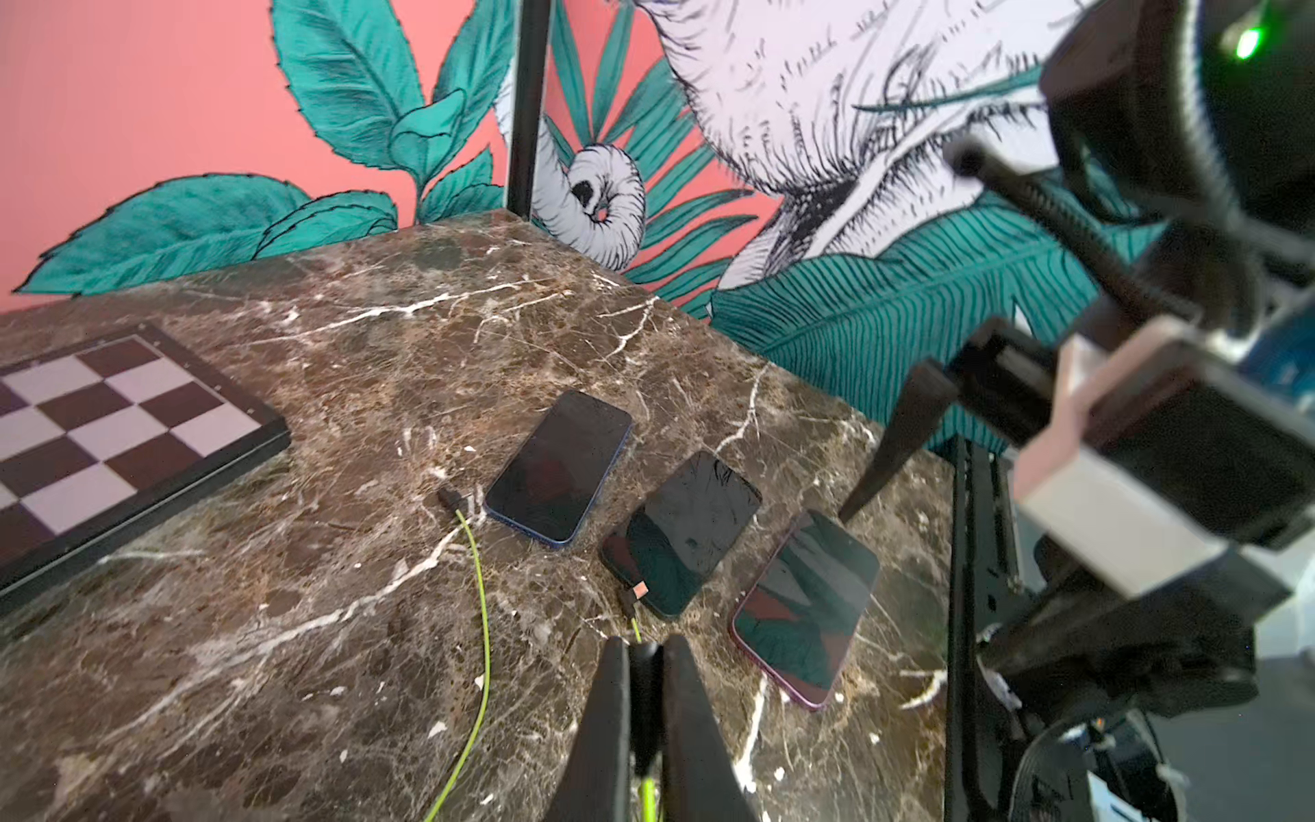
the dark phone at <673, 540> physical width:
7.2 cm
